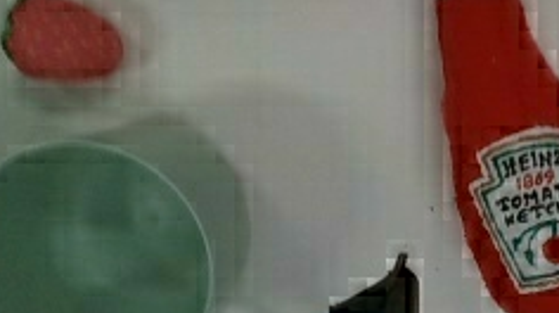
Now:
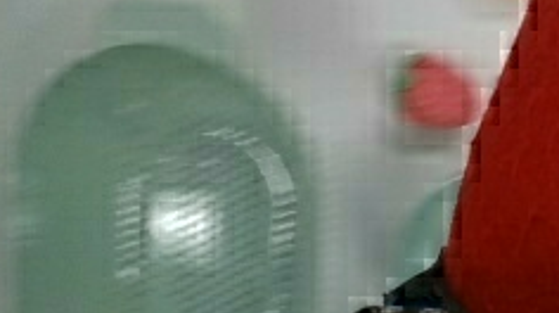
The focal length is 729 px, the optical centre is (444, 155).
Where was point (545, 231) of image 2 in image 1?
moved
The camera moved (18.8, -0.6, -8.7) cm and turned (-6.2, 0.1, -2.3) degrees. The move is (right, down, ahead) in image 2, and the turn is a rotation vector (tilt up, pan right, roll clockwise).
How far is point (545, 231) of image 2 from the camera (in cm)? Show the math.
Same point in image 1: it moved, so can't triangulate
Depth by eye ≈ 12.5 cm
